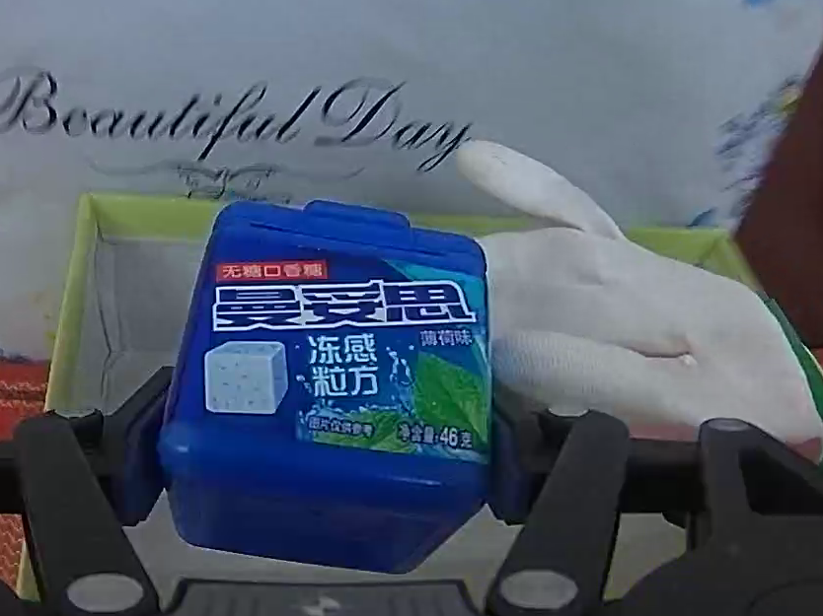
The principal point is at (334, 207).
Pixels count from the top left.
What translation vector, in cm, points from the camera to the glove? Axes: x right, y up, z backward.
(6.3, -2.6, -14.5)
